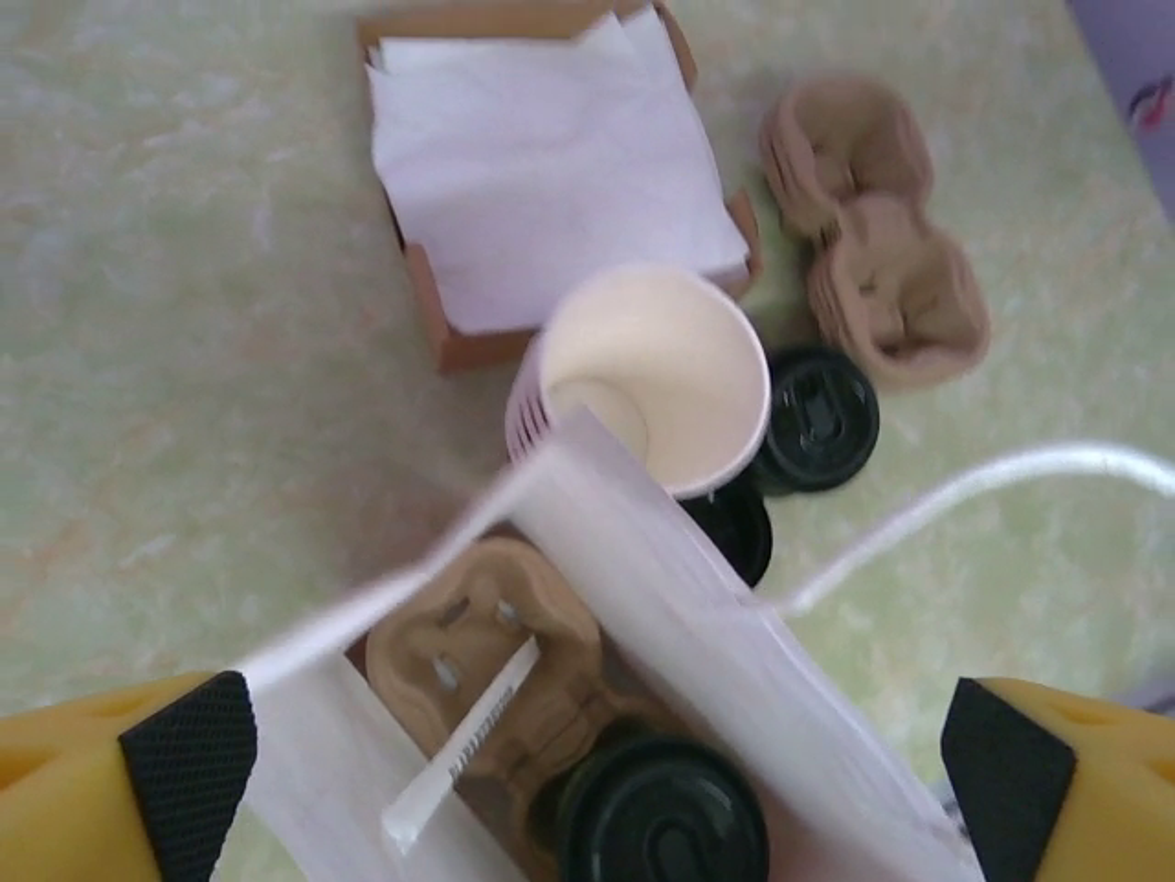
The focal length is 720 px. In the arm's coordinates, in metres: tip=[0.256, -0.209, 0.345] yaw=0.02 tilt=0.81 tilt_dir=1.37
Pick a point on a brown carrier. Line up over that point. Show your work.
Brown carrier: at (487, 634)
Where the gripper would land: (462, 648)
Error right in the picture ≈ 0.013 m
Error up in the picture ≈ 0.008 m
Picture right, in the arm's axes = (cos(yaw), sin(yaw)) = (cos(0.02), sin(0.02)) = (1.000, 0.020)
Picture up, in the arm's axes = (-sin(yaw), cos(yaw)) = (-0.020, 1.000)
Move = error right · picture right + error up · picture up = 0.013 · (1.000, 0.020) + 0.008 · (-0.020, 1.000) = (0.013, 0.008) m
New position = tip + move = (0.256, -0.209) + (0.013, 0.008) = (0.269, -0.201) m
Length of the move = √(0.013² + 0.008²) = 0.015 m
Lined up to begin with (within 0.02 m)? 0.015 < 0.02, so yes
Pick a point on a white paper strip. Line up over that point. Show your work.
White paper strip: at (459, 745)
Where the gripper would land: (462, 648)
Error right in the picture ≈ -0.006 m
Error up in the picture ≈ -0.033 m
Picture right, in the arm's axes = (cos(yaw), sin(yaw)) = (cos(0.02), sin(0.02)) = (1.000, 0.020)
Picture up, in the arm's axes = (-sin(yaw), cos(yaw)) = (-0.020, 1.000)
Move = error right · picture right + error up · picture up = -0.006 · (1.000, 0.020) + (-0.033) · (-0.020, 1.000) = (-0.005, -0.033) m
New position = tip + move = (0.256, -0.209) + (-0.005, -0.033) = (0.251, -0.242) m
Length of the move = √((-0.005)² + (-0.033)²) = 0.033 m
Lined up to begin with (within 0.02 m)? 0.033 ≥ 0.02, so no
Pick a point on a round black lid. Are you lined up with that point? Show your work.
Round black lid: at (661, 818)
Where the gripper would land: (462, 648)
Error right in the picture ≈ 0.078 m
Error up in the picture ≈ -0.065 m
Picture right, in the arm's axes = (cos(yaw), sin(yaw)) = (cos(0.02), sin(0.02)) = (1.000, 0.020)
Picture up, in the arm's axes = (-sin(yaw), cos(yaw)) = (-0.020, 1.000)
Move = error right · picture right + error up · picture up = 0.078 · (1.000, 0.020) + (-0.065) · (-0.020, 1.000) = (0.079, -0.063) m
New position = tip + move = (0.256, -0.209) + (0.079, -0.063) = (0.335, -0.272) m
Length of the move = √(0.079² + (-0.063)²) = 0.101 m
Lined up (within 0.02 m)? 0.101 ≥ 0.02, so no
